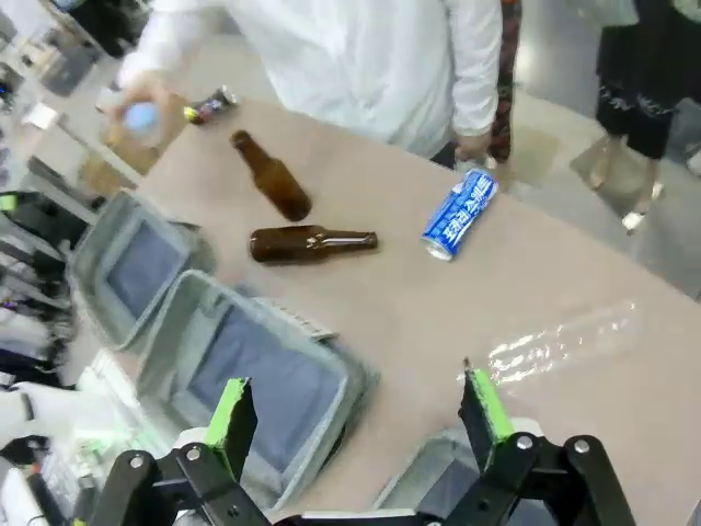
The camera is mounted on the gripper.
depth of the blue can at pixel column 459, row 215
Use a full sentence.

The depth of the blue can at pixel column 459, row 215 is 0.506 m.

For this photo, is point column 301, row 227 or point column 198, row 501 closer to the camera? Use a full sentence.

Of the two, point column 301, row 227 and point column 198, row 501, the one nearest the camera is point column 198, row 501.

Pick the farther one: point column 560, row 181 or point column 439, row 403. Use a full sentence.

Comparing point column 439, row 403 and point column 560, row 181, the more distant object is point column 560, row 181.

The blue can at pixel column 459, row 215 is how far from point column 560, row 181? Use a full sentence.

As the crow flies, point column 560, row 181 to the blue can at pixel column 459, row 215 is 1.166 m.

